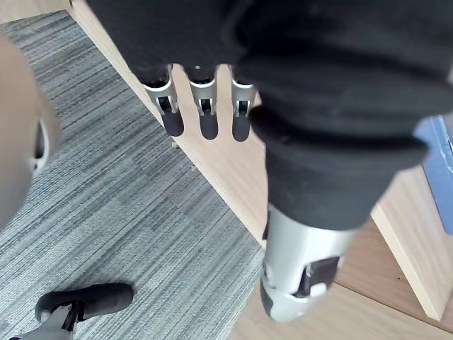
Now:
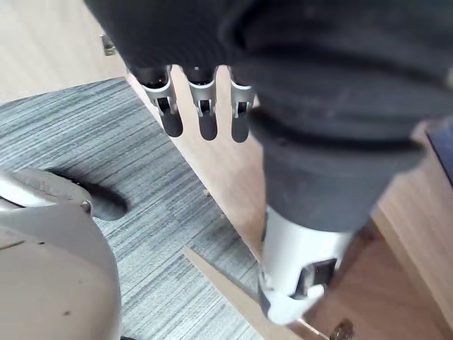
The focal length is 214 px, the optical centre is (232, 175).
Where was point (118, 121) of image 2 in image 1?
[65, 65]
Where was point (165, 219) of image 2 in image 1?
[133, 173]
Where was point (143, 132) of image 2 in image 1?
[96, 78]
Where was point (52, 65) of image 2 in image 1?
out of view
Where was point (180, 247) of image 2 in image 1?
[153, 200]
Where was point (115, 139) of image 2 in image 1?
[64, 86]
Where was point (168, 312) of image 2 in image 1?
[147, 260]
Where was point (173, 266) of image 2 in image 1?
[147, 218]
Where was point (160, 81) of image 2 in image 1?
on the gripper
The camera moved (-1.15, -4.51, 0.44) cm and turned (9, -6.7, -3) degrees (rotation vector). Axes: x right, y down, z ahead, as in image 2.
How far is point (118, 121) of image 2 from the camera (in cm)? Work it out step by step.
Same point in image 1: (65, 65)
Lens distortion: small
With the camera's turn undone = (65, 65) rotated by (-9, 6.7, 3) degrees = (115, 104)
Parallax in y = 104 − 121 = -17 px
Pixels from centre = 104 − 175 = -71 px
Depth = (focal length × move down − pixels from centre × move ahead) ÷ parallax = (214 × (-4.51) − (-71) × 0.44) ÷ (-17) = (-965.14 − (-31.24)) ÷ (-17) = -933.9 ÷ (-17) = 54.9 cm
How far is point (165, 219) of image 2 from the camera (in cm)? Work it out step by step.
Same point in image 1: (133, 173)
Lens distortion: small
With the camera's turn undone = (133, 173) rotated by (-9, 6.7, 3) degrees = (161, 202)
Parallax in y = 202 − 219 = -17 px
Pixels from centre = 202 − 175 = 27 px
Depth = (focal length × move down − pixels from centre × move ahead) ÷ parallax = (214 × (-4.51) − 27 × 0.44) ÷ (-17) = (-965.14 − 11.88) ÷ (-17) = -977.02 ÷ (-17) = 57.5 cm
